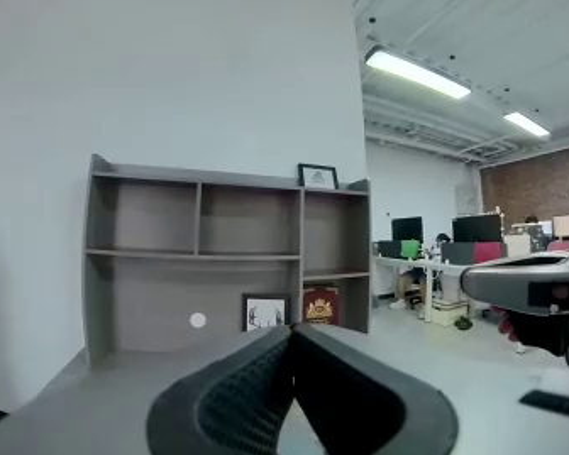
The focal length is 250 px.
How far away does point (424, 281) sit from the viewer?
10.329 feet

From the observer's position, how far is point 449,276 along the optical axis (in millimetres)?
2770

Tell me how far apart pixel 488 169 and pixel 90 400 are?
20.322ft

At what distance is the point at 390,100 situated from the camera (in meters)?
2.829

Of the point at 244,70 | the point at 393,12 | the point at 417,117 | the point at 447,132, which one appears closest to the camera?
the point at 244,70

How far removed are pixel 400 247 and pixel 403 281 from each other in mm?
607

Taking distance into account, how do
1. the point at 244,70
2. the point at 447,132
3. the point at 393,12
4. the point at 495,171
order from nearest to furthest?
the point at 244,70 → the point at 393,12 → the point at 447,132 → the point at 495,171

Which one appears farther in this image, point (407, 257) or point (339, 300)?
point (407, 257)

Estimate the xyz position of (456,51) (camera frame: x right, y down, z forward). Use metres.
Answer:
(1.678, -1.656, 1.842)

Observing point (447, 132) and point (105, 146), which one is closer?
point (105, 146)

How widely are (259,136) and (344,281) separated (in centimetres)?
62.2

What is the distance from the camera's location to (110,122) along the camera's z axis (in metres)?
0.714

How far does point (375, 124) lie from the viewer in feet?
12.116

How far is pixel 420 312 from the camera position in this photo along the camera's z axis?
3.116 meters

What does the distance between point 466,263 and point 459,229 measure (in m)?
0.391

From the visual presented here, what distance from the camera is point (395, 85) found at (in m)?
2.552

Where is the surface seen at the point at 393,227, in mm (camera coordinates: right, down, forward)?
(1600, 21, 3601)

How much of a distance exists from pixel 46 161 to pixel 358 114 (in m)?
1.196

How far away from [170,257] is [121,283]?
0.241 metres

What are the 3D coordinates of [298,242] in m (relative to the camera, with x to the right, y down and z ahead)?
(0.044, 0.048, 0.789)

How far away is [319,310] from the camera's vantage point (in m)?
0.878

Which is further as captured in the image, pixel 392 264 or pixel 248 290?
pixel 392 264

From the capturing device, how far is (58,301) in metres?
0.663
